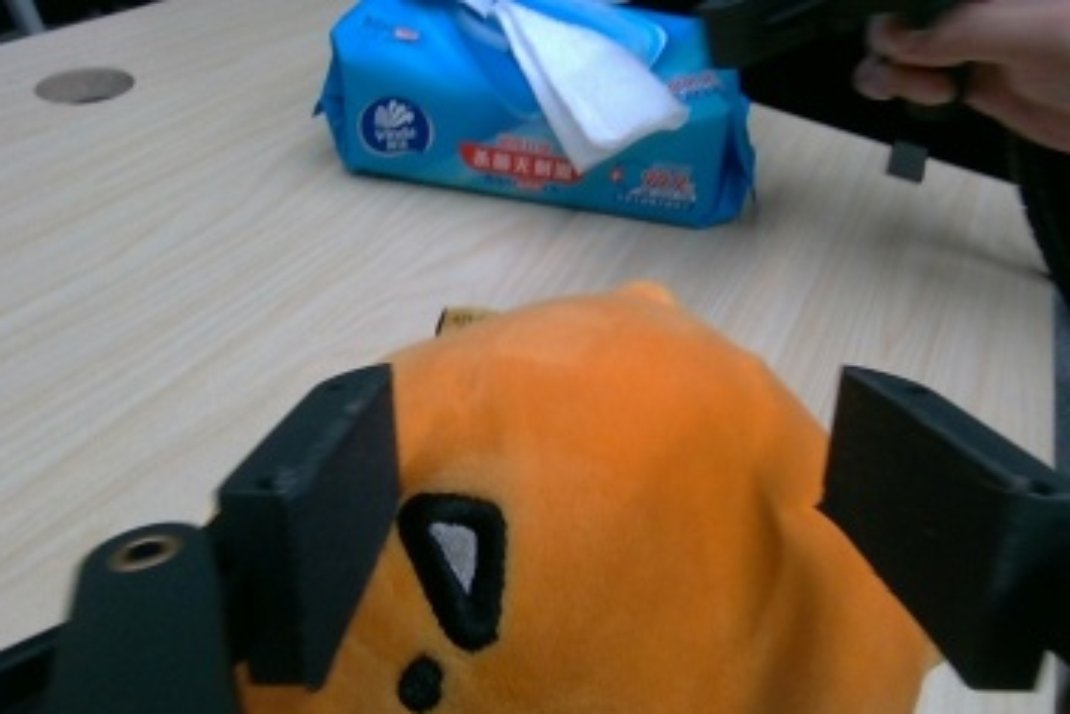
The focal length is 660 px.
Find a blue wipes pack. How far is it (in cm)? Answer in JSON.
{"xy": [442, 107], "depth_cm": 29.6}
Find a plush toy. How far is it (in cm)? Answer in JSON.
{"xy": [621, 582], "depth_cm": 12.4}
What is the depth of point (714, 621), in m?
0.13
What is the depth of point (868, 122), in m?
0.44
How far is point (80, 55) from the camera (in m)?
0.40
